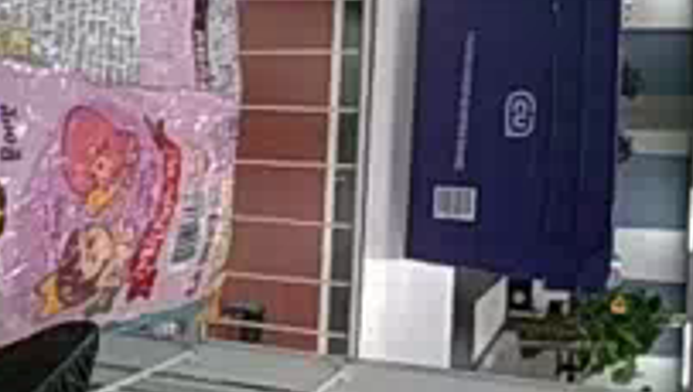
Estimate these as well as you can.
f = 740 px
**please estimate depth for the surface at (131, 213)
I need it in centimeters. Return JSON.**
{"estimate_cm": 24.3}

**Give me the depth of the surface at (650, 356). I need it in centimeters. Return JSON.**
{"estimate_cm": 804.2}

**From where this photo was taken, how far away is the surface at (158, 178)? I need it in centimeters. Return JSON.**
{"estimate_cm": 25.4}

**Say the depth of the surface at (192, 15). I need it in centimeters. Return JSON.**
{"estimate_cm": 27.4}

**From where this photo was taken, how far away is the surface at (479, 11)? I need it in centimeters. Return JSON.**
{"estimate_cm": 119.0}

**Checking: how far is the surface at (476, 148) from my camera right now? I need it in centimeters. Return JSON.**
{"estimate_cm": 118.9}

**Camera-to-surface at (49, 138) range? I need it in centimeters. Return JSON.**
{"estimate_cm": 20.5}

